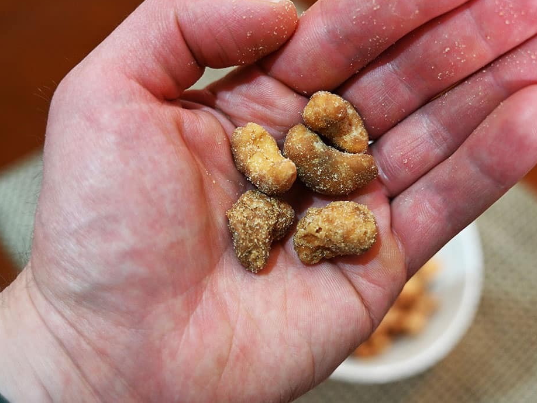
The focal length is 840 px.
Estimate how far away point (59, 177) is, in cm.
19.7
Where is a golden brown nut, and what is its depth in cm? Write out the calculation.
Pixel: (327, 164)
Edge pixels: (285, 143), (368, 182)
Size in the image = √((368 − 285)² + (182 − 143)²) = 92 px
Physical size ≈ 2.4 cm
Depth = focal length × physical size ÷ size in the image = 840 × 2.4 ÷ 92 = 21.9 cm
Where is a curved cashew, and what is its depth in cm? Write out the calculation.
Pixel: (336, 121)
Edge pixels: (309, 99), (367, 148)
Size in the image = √((367 − 309)² + (148 − 99)²) = 76 px
Physical size ≈ 2.0 cm
Depth = focal length × physical size ÷ size in the image = 840 × 2.0 ÷ 76 = 22.1 cm
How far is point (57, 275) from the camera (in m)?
0.20
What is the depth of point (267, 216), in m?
0.21
